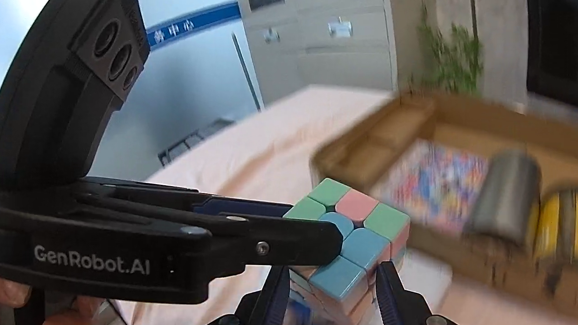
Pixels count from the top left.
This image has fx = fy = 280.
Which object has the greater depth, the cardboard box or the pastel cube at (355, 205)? cardboard box
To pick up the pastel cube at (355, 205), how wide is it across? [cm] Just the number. 1.9
